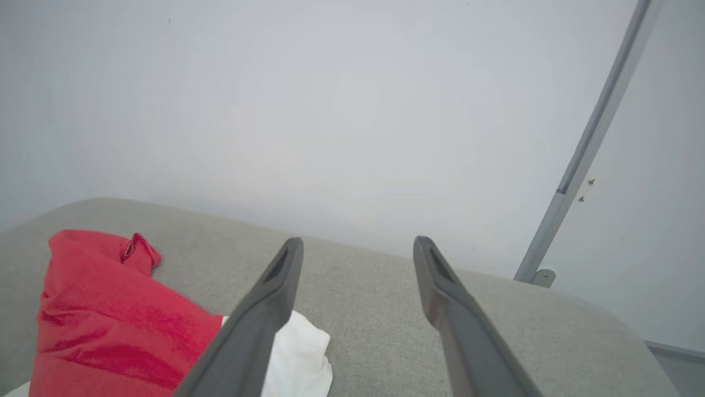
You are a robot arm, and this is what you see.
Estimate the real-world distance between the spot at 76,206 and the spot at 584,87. Around 997mm, point to point.
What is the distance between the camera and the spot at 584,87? Around 409mm.
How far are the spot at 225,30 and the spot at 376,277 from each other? 519mm or so.
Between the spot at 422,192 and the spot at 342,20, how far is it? My estimate is 342mm.
